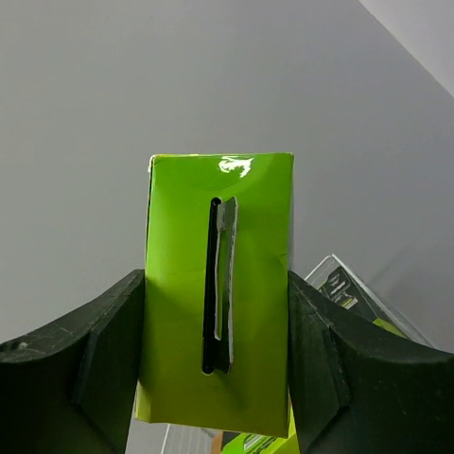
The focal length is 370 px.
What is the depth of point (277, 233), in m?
0.121
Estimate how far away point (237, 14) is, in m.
0.476
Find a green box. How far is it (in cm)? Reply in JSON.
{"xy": [244, 399], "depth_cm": 11.8}
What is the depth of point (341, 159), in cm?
49.2
